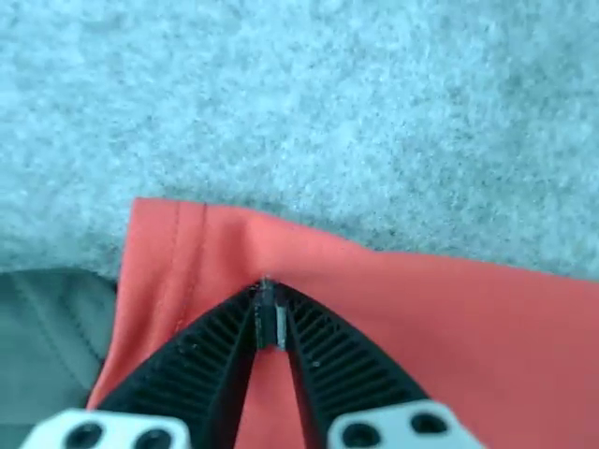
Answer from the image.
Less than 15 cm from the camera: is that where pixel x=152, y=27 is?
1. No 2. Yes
2
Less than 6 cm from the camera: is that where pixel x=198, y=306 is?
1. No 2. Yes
1
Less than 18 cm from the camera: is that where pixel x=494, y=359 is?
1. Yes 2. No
1
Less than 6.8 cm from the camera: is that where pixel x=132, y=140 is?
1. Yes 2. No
2
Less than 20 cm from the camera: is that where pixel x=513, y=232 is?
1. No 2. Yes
2
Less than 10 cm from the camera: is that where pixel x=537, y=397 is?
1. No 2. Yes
1
